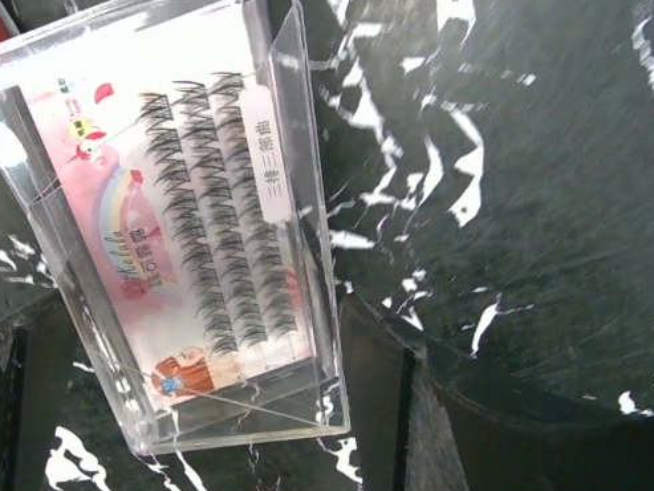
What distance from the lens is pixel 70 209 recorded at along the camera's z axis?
12.7 cm

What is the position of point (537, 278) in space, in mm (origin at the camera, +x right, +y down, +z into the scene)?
(61, 9, 181)

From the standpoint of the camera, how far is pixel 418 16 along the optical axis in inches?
5.21

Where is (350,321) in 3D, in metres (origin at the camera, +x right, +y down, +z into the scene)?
(0.005, 0.018, 0.137)

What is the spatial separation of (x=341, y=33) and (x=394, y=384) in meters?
0.078

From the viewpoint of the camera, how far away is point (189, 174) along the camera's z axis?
0.130m

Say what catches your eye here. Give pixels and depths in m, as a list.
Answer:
- black marbled bench (601,178): 0.164 m

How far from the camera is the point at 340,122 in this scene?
0.143 m

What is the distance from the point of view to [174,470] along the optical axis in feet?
0.675

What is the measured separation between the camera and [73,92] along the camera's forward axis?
0.112 meters

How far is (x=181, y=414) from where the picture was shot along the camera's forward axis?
17.3 centimetres

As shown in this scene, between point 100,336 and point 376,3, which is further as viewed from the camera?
point 100,336

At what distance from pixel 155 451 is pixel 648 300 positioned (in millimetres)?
160

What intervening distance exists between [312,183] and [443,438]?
0.261 ft

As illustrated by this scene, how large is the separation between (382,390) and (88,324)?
0.083 meters

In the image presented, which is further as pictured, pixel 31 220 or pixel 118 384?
pixel 118 384

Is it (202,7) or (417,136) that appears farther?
(417,136)

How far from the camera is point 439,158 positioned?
153mm
